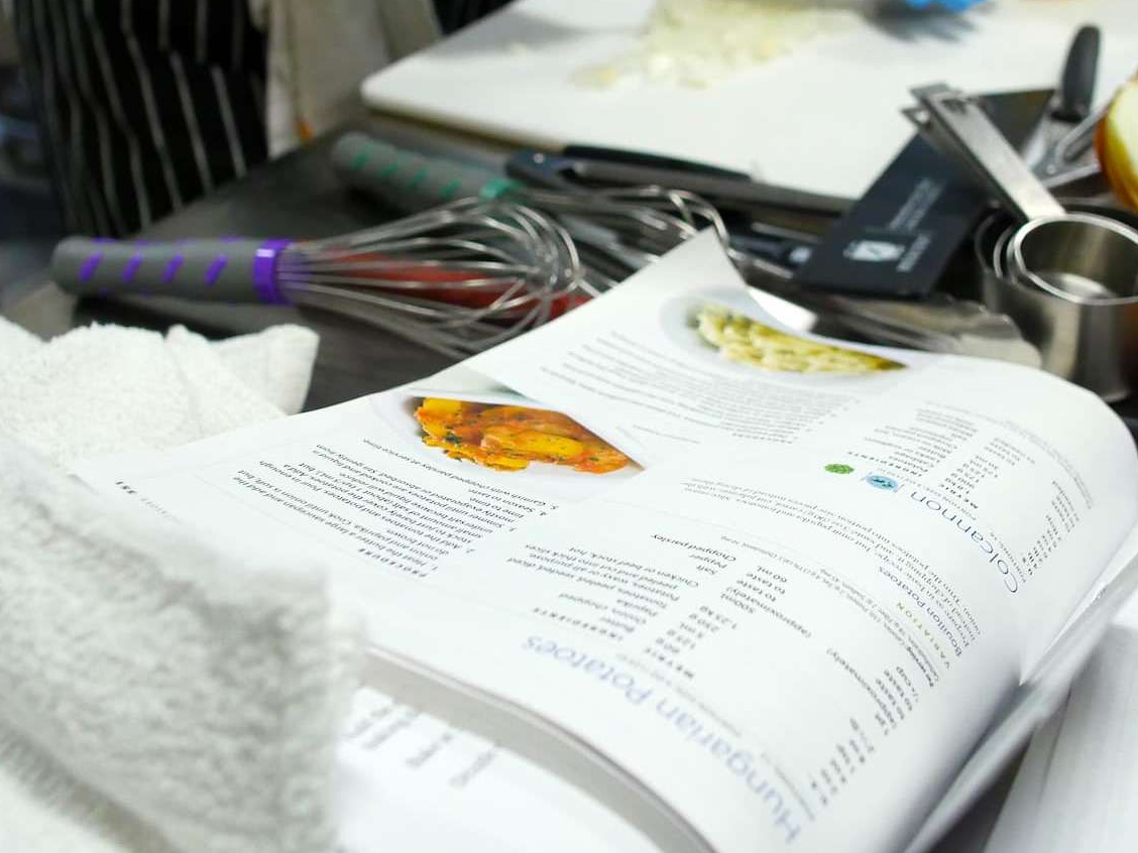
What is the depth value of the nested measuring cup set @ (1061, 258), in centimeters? about 62.1 cm
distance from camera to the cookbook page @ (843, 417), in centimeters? about 49.4 cm
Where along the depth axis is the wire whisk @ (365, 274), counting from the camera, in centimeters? about 61.0 cm
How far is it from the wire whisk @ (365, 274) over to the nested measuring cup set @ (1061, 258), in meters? about 0.266 m
